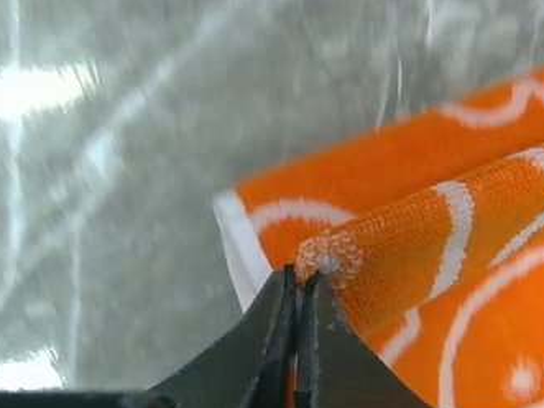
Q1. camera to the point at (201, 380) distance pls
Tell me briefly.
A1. The distance from the camera to the point at (201, 380) is 8.5cm.

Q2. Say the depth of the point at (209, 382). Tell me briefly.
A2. The estimated depth of the point at (209, 382) from the camera is 8.5cm.

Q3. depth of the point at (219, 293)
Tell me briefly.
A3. The z-distance from the camera to the point at (219, 293) is 23.7cm.

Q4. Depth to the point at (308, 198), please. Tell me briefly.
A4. The point at (308, 198) has a depth from the camera of 22.2cm.

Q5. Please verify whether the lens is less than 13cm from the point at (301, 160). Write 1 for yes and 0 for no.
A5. 0

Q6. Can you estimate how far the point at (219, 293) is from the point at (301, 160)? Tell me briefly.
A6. The Euclidean distance from the point at (301, 160) to the point at (219, 293) measures 5.7cm.

